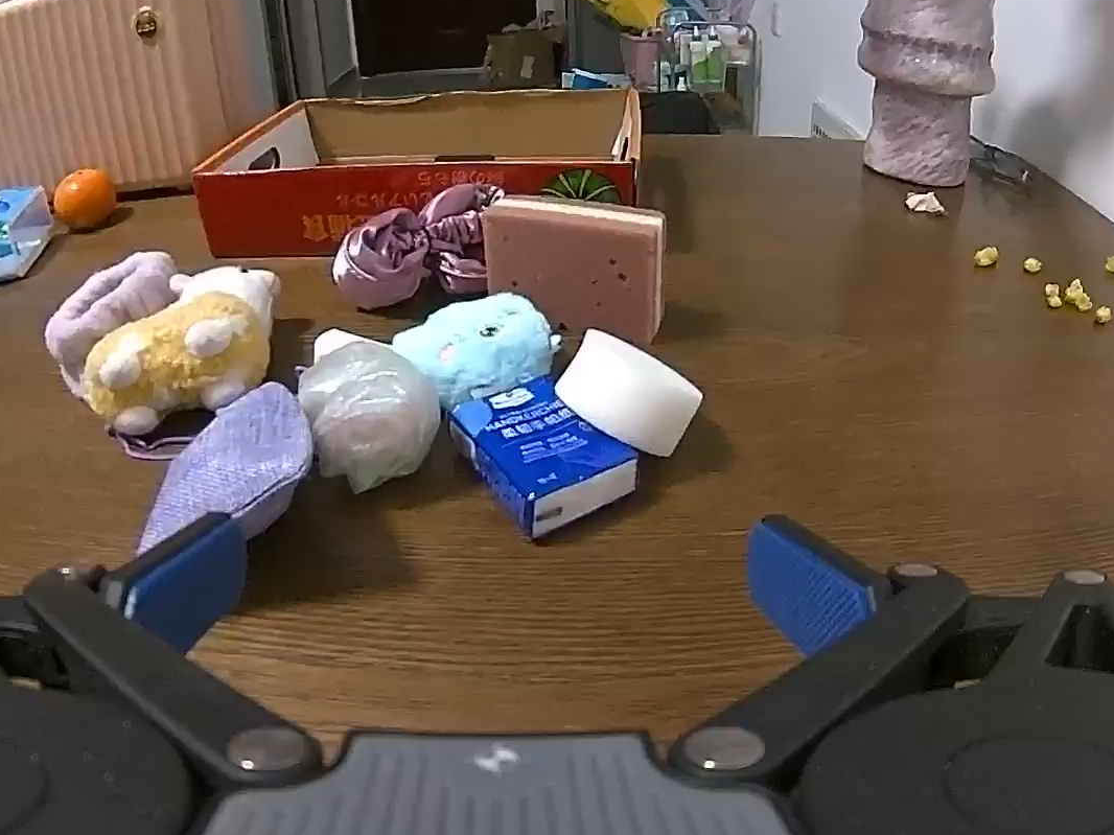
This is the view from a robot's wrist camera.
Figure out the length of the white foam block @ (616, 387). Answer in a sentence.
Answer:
Based on the photo, the length of the white foam block @ (616, 387) is estimated at 2.3 in.
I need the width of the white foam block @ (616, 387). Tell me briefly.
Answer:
The white foam block @ (616, 387) is approximately 1.5 in in width.
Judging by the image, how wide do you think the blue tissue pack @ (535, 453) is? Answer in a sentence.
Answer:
The real width of the blue tissue pack @ (535, 453) is roughly 1.9 in.
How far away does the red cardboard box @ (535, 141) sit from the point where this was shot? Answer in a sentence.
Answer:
Measured from the camera, the red cardboard box @ (535, 141) is 28.6 in away.
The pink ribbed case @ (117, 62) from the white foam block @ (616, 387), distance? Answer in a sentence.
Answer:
The distance separating the pink ribbed case @ (117, 62) and the white foam block @ (616, 387) is roughly 24.1 in.
